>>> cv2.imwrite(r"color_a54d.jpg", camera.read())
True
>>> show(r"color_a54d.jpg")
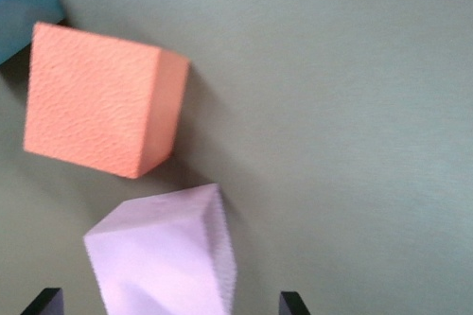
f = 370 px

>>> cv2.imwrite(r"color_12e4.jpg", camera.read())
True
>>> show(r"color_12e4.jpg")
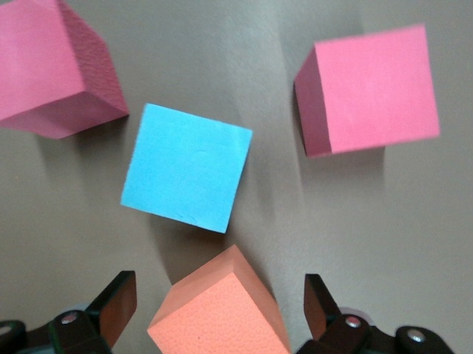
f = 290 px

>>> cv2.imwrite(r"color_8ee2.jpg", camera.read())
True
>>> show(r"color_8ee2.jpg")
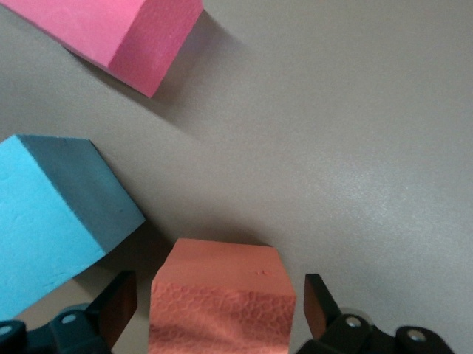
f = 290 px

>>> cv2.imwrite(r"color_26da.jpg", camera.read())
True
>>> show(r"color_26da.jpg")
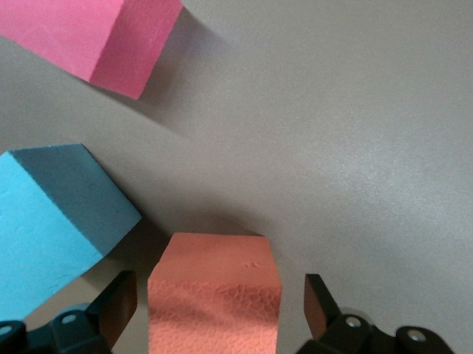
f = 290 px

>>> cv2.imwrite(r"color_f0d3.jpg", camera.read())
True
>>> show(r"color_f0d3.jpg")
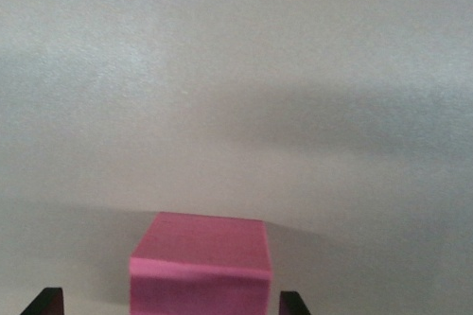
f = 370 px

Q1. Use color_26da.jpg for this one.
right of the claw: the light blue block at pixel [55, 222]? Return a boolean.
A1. False

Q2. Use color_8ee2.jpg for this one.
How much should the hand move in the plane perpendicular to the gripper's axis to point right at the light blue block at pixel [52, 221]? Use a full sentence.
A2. Getting the TCP in line with the light blue block at pixel [52, 221] takes 64 mm to the left and 50 mm up.

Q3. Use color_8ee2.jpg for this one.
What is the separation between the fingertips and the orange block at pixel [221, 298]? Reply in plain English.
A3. Distance from the fingertips to the orange block at pixel [221, 298]: 50 mm.

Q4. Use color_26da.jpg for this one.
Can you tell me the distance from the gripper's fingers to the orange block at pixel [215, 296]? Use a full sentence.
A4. The gap from the gripper tips to the orange block at pixel [215, 296] is around 40 mm.

